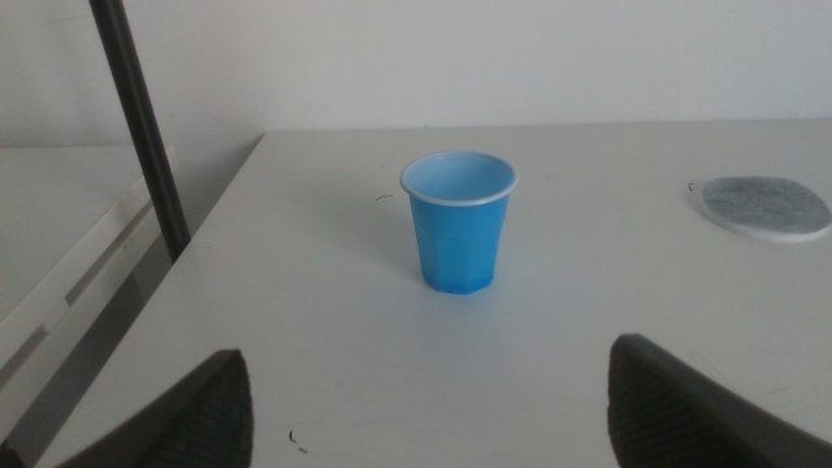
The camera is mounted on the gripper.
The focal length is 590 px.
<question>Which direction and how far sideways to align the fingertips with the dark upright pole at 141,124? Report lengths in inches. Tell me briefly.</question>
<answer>7.8 inches to the left or so.</answer>
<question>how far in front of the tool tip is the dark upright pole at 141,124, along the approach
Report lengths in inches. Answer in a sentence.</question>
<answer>It's 12.7 inches.</answer>
